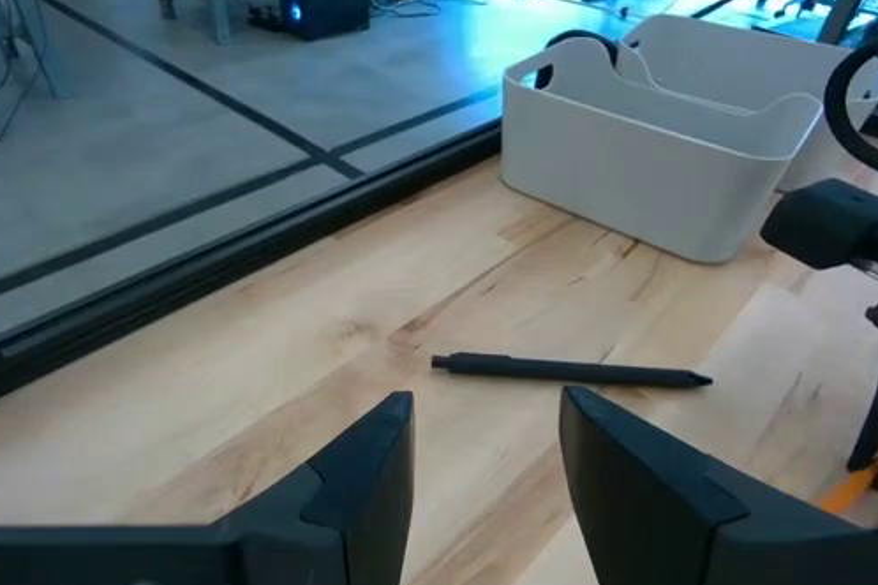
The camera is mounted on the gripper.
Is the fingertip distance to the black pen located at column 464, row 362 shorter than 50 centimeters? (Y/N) Y
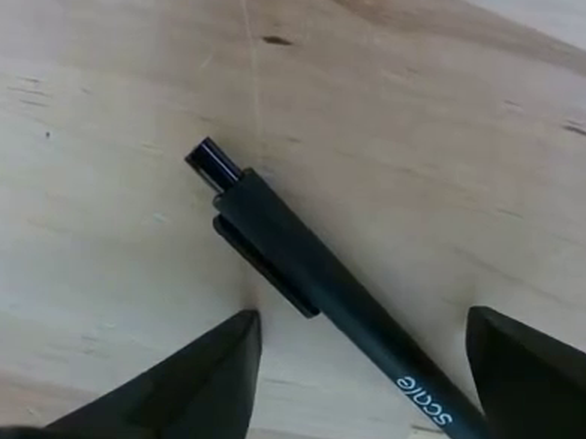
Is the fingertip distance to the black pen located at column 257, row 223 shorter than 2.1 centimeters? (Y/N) N
